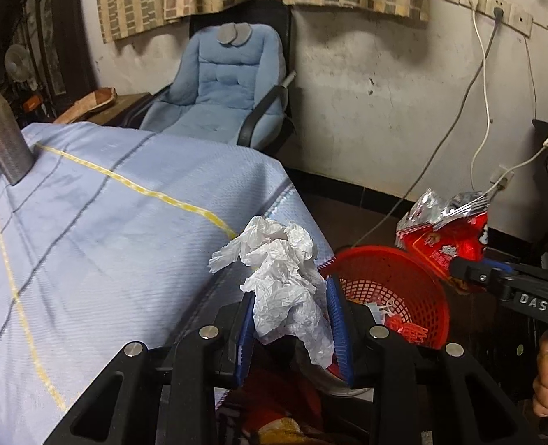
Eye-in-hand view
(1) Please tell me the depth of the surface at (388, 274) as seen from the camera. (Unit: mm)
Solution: 379mm
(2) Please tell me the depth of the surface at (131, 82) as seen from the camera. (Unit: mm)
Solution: 1170mm
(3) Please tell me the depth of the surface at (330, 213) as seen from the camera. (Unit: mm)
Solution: 1157mm
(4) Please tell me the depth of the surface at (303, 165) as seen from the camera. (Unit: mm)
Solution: 1142mm
